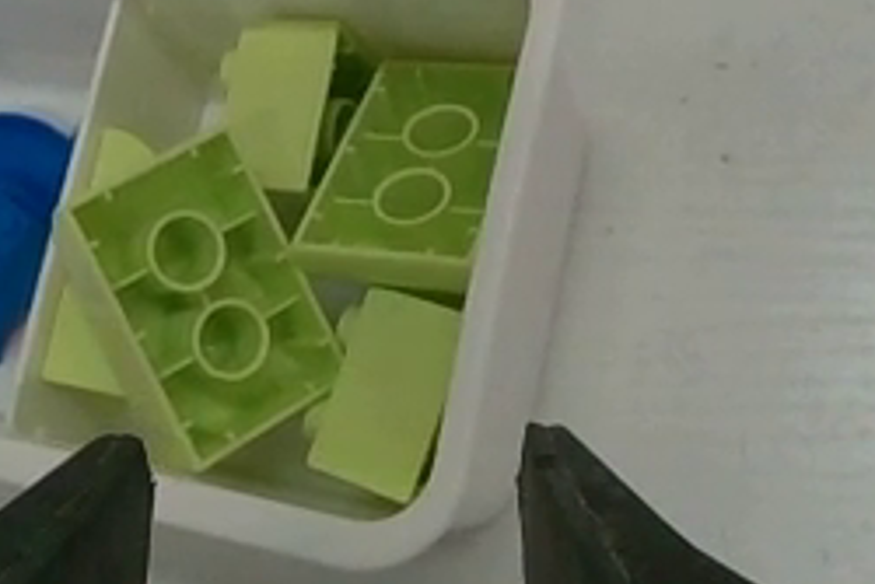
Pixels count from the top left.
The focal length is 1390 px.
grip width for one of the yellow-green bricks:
3.3 cm
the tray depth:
19.4 cm
